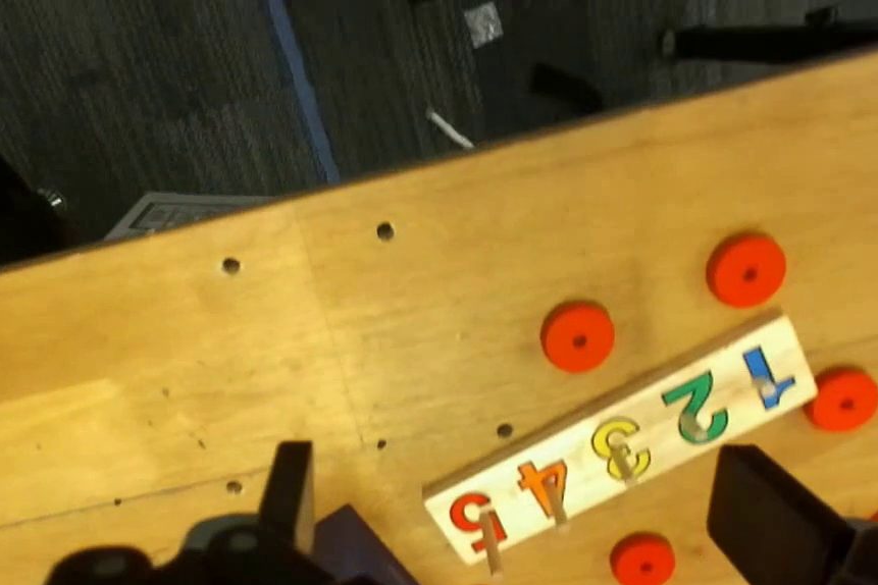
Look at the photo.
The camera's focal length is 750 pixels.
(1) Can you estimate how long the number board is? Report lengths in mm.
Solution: 216
